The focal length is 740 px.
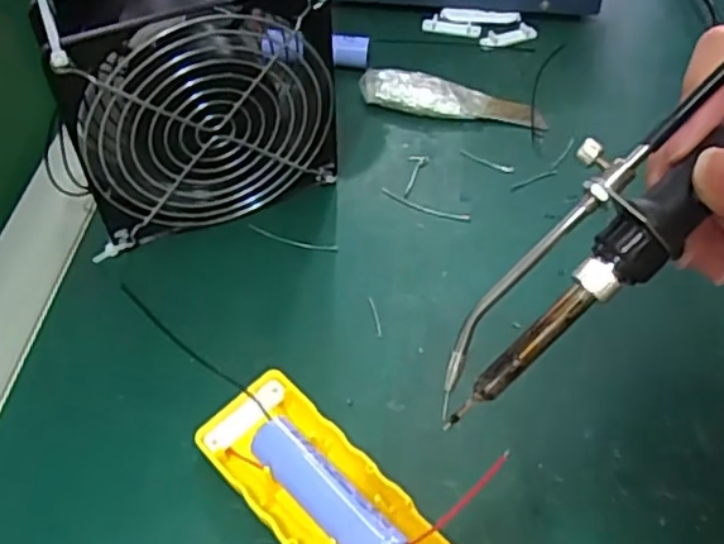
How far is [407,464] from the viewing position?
0.306 m

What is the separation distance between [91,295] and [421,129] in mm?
200

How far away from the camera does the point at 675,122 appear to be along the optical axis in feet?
0.733

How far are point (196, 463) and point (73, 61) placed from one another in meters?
0.165

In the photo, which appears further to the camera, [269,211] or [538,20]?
[538,20]

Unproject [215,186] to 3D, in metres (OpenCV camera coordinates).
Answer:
(-0.071, -0.042, 0.356)

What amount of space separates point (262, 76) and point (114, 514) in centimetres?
18.9

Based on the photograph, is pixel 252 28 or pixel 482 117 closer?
pixel 252 28

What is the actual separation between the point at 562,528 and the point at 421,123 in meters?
0.229

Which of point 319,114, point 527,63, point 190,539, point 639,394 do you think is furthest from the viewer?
point 527,63

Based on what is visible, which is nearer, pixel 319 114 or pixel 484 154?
pixel 319 114

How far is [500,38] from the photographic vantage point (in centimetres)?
46.2

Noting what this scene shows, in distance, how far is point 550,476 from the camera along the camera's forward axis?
300mm

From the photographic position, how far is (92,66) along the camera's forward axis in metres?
0.284

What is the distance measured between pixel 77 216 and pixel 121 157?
0.067m

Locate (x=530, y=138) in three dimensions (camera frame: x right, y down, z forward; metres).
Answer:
(0.093, -0.075, 0.412)

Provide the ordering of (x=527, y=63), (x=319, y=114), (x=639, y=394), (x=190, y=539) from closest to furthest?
(x=190, y=539), (x=639, y=394), (x=319, y=114), (x=527, y=63)

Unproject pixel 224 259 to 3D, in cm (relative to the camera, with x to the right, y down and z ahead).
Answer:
(-6.8, -0.7, 36.3)

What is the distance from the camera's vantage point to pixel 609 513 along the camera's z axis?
292 mm

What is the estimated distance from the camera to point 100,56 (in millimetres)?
283

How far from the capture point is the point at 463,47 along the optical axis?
45.9cm

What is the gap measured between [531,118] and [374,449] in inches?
8.44

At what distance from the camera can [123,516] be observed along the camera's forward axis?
29.2cm
